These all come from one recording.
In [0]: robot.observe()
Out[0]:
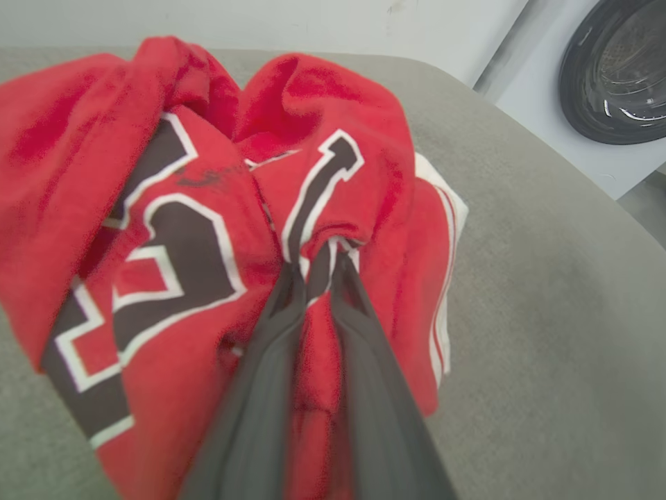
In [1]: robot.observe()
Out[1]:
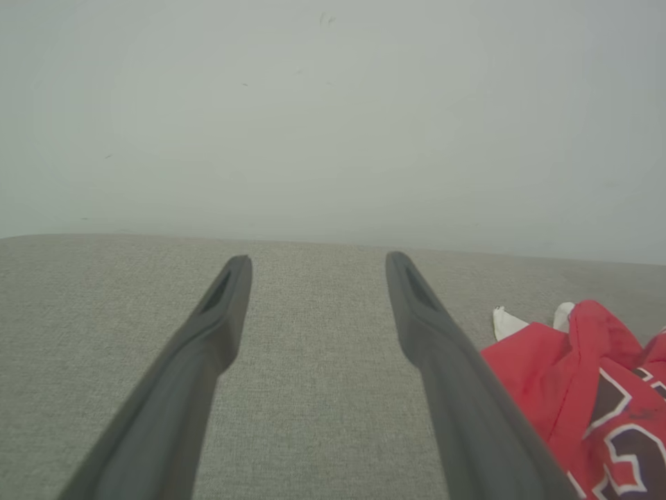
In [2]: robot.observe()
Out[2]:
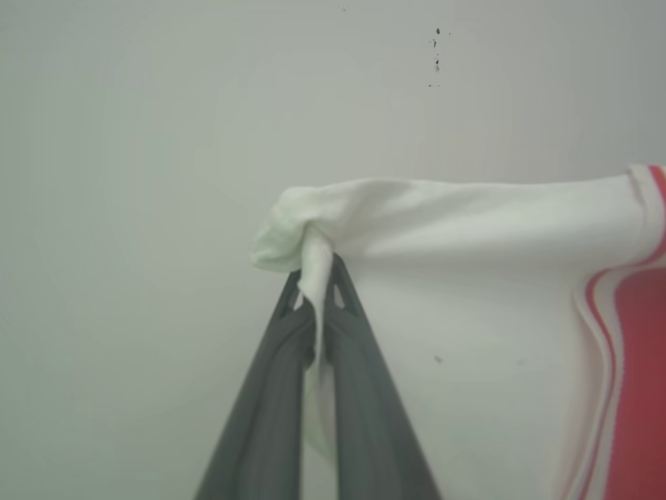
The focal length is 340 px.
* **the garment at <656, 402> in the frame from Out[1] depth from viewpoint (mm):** 164
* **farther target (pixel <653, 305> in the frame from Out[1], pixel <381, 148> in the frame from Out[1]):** pixel <381, 148> in the frame from Out[1]
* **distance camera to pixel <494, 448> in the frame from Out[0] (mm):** 164
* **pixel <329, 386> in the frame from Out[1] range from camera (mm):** 235
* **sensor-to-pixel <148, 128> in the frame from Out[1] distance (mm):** 489
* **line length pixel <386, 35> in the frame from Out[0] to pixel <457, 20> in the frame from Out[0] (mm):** 220
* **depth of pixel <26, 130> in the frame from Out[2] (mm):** 317
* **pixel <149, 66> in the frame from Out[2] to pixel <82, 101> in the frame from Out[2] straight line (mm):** 74
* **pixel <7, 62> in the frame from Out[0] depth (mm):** 225
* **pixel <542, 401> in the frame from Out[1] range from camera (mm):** 185
